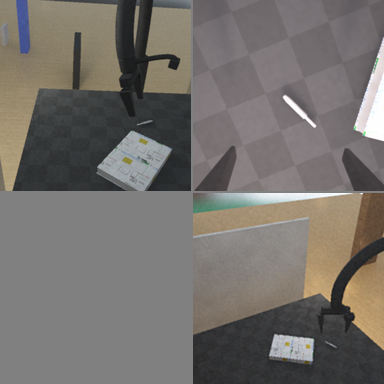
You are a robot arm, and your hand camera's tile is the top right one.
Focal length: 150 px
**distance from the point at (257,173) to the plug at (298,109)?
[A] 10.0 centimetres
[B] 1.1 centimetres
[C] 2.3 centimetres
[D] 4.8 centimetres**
A

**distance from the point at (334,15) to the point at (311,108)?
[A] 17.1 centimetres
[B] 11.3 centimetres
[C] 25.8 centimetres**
B

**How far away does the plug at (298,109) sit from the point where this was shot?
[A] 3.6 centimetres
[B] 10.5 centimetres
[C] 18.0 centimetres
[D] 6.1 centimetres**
C

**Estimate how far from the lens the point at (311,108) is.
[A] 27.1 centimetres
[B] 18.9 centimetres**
B

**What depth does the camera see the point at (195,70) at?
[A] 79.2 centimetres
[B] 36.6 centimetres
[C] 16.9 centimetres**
C

